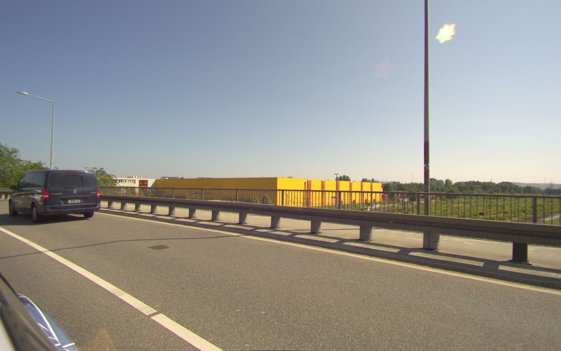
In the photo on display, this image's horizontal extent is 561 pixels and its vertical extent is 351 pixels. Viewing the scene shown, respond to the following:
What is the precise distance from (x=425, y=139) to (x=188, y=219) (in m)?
8.02

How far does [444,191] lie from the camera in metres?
7.77

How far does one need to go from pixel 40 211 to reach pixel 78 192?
1.97 meters

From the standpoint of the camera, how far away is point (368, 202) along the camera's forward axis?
364 inches

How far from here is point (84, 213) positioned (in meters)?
9.39

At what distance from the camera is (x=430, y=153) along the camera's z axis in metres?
8.35

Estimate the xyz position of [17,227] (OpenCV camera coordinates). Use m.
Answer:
(-8.40, 1.66, 9.48)

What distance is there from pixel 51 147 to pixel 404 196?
1174 inches

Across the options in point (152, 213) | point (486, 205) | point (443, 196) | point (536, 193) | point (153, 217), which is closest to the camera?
point (536, 193)

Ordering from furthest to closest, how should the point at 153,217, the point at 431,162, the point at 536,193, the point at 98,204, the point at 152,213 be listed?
the point at 152,213, the point at 153,217, the point at 98,204, the point at 431,162, the point at 536,193

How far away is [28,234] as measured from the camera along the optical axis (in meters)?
8.10

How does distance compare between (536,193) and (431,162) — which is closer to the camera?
(536,193)

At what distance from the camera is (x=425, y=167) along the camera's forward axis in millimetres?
8332

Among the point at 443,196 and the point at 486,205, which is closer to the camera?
the point at 486,205

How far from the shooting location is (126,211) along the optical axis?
13.1 metres

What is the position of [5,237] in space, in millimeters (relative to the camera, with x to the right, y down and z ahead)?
(-7089, 1609, 7623)

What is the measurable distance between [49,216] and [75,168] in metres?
1.65

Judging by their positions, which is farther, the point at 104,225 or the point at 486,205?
the point at 104,225

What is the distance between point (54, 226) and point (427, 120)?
12.1 m

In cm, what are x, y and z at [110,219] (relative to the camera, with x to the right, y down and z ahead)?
(-638, 167, 1125)

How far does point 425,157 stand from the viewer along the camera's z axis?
27.5ft

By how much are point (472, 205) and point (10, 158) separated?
6107cm

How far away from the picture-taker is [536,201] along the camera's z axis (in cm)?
653
